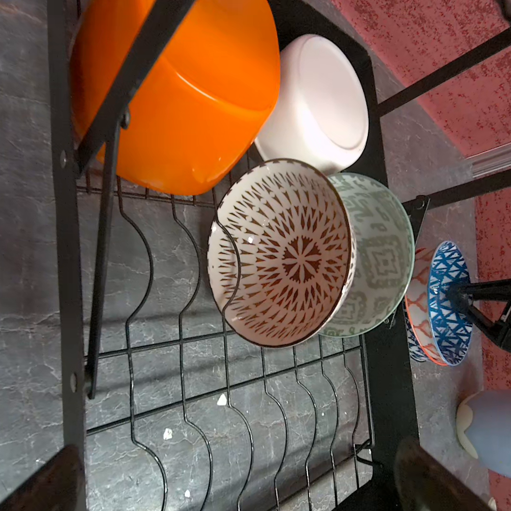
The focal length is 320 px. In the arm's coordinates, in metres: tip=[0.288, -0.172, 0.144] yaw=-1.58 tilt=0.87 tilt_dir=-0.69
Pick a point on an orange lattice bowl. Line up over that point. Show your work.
Orange lattice bowl: at (421, 292)
Spot straight below the gripper: (105, 397)
Gap right in the picture: about 0.247 m
Gap up in the picture: about 0.072 m
Picture right, in the arm's axes = (cos(yaw), sin(yaw)) = (cos(-1.58), sin(-1.58)) = (-0.009, -1.000)
Picture up, in the arm's axes = (-sin(yaw), cos(yaw)) = (1.000, -0.009)
Move = gap right * picture right + gap up * picture up = 0.247 * (-0.009, -1.000) + 0.072 * (1.000, -0.009) = (0.070, -0.248) m
New position = tip + move = (0.288, -0.172) + (0.070, -0.248) = (0.358, -0.420) m
Length of the move = sqrt(0.070^2 + (-0.248)^2) = 0.258 m
Lined up already (within 0.02 m)? 0.258 >= 0.02, so no
